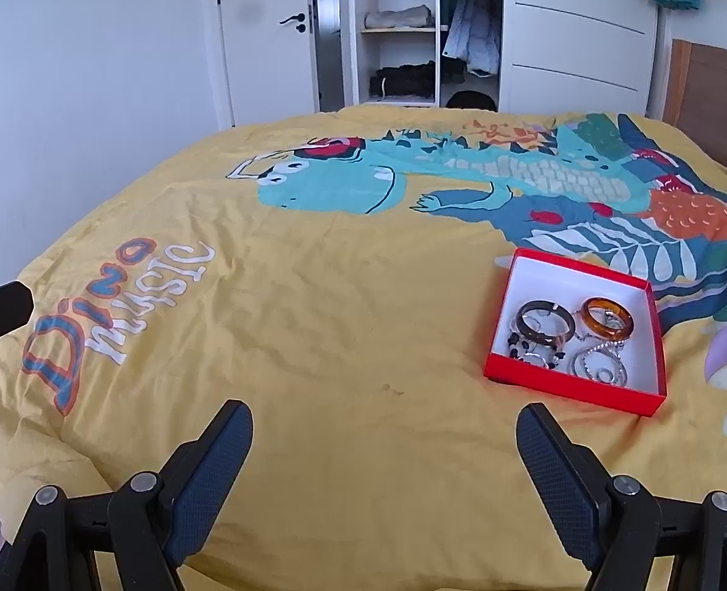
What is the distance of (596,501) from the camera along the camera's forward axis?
64 mm

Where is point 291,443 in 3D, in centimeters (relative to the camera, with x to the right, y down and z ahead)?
(-6.9, 13.9, 33.4)

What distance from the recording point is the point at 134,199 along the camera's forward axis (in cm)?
87.1

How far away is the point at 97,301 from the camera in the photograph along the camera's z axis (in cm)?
51.1

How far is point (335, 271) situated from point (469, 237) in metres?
0.217

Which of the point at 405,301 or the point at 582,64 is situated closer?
the point at 405,301

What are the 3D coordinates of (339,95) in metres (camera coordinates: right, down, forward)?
(-0.155, -1.162, 1.985)

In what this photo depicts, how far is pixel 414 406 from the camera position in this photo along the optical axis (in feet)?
1.174

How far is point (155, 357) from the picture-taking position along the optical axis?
42.0 cm

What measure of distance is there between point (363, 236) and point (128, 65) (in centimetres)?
193.9

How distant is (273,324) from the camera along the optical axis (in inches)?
18.29

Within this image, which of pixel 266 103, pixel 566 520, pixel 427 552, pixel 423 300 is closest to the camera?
pixel 566 520

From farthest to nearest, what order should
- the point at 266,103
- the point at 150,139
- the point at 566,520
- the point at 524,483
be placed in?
the point at 266,103, the point at 150,139, the point at 524,483, the point at 566,520

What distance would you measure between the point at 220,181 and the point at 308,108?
132.8 cm

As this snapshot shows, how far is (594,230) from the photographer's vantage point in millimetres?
571

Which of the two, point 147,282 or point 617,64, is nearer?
point 147,282

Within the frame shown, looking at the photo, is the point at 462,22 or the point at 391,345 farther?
the point at 462,22

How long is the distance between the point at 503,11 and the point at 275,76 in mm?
1329

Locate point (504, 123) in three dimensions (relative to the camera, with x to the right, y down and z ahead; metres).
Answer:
(0.471, -0.587, 1.123)

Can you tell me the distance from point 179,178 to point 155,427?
81.0 cm

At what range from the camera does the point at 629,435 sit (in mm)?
293

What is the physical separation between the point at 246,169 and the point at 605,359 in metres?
0.885

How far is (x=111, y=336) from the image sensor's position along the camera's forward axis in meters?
0.444
